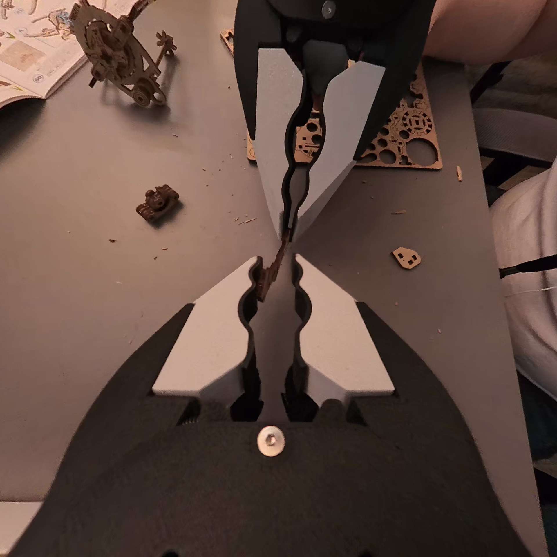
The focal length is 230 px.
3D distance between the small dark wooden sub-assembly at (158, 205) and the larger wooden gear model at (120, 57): 11.3 centimetres
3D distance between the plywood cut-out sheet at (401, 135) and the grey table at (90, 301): 30.1 centimetres
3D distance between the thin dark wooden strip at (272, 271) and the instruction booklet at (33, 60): 28.8 centimetres
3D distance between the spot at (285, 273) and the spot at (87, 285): 14.3 centimetres
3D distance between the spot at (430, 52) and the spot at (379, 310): 28.6 centimetres
